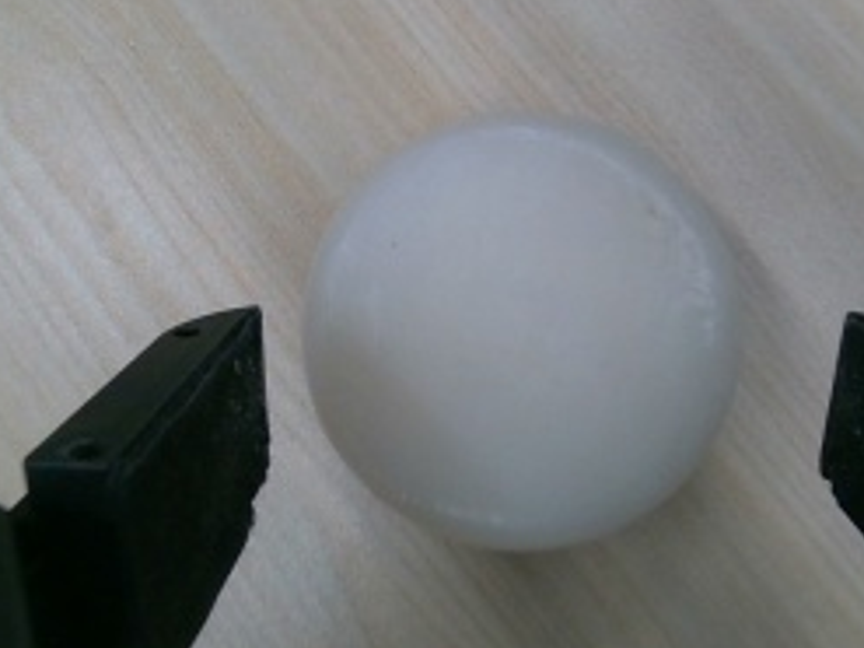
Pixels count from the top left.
For my lab report, what is the width of the ball?
Around 6.3 cm
